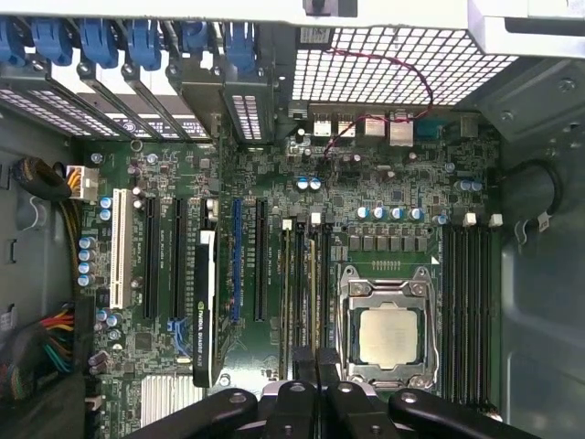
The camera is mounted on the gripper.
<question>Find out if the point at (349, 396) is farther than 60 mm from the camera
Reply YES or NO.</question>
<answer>YES</answer>
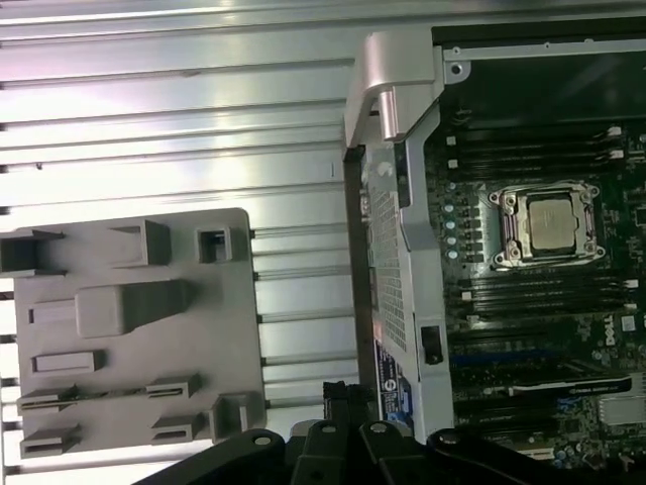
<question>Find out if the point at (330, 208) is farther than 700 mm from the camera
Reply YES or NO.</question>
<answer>NO</answer>
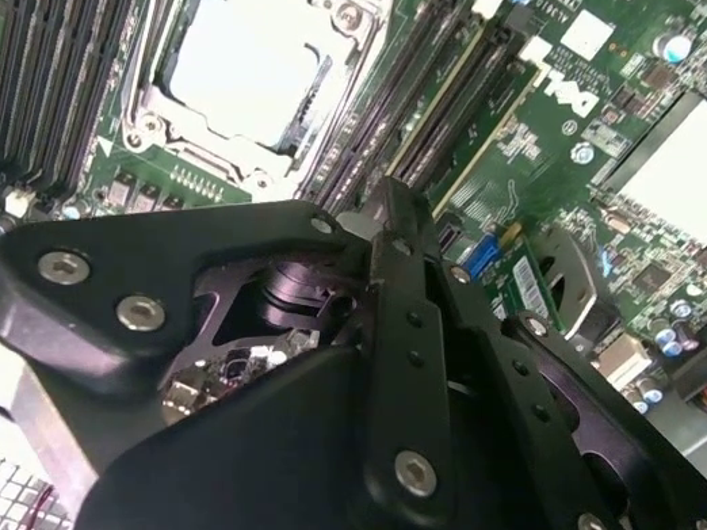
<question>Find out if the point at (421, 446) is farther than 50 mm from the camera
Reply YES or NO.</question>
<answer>YES</answer>
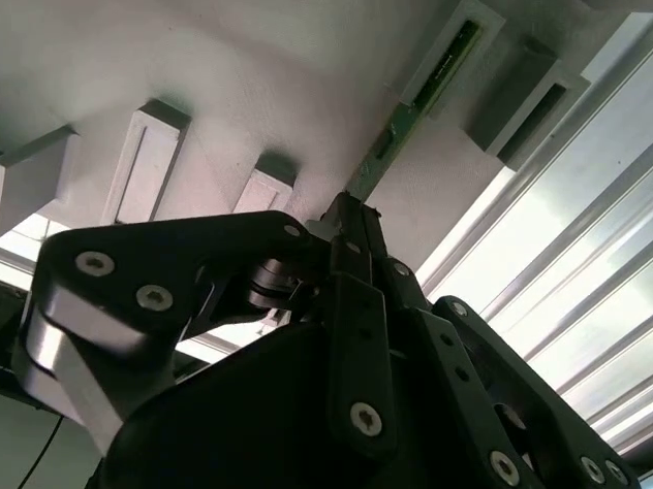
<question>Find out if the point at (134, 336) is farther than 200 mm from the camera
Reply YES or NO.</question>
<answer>NO</answer>
